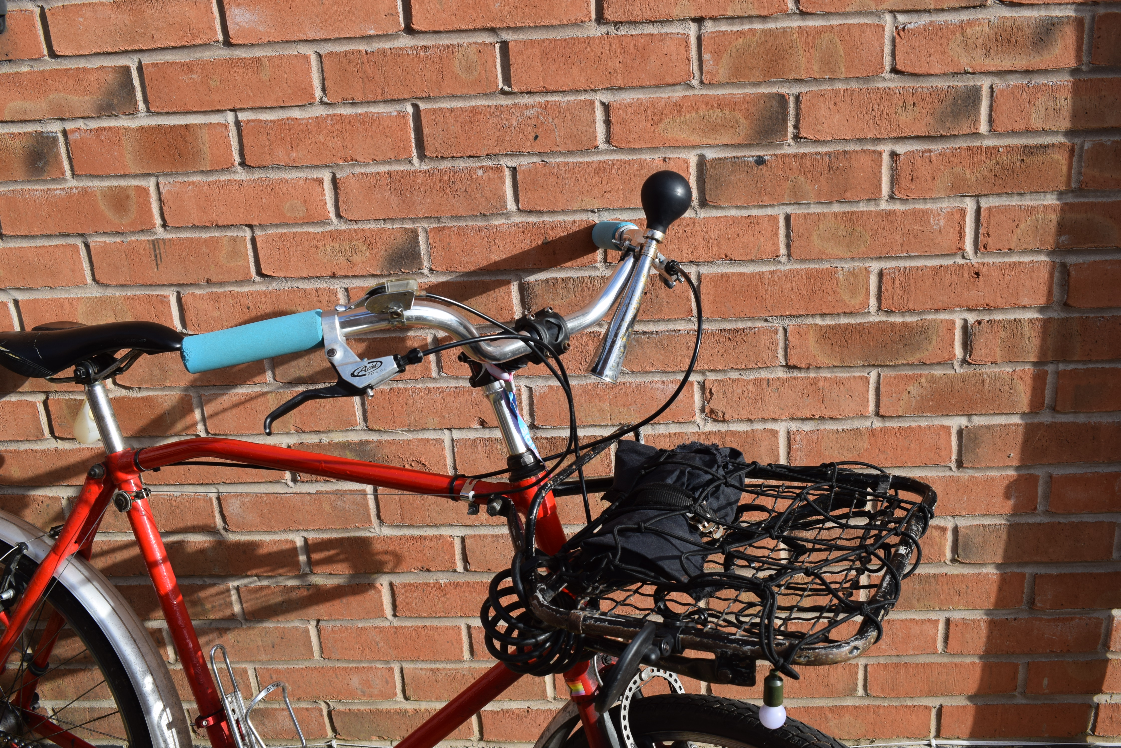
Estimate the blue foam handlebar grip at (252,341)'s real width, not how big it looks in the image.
about 33 millimeters

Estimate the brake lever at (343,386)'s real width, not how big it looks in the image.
about 26 millimeters

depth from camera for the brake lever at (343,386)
about 842 millimeters

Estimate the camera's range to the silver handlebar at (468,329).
about 896 millimeters

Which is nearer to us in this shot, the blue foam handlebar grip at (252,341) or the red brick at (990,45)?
the blue foam handlebar grip

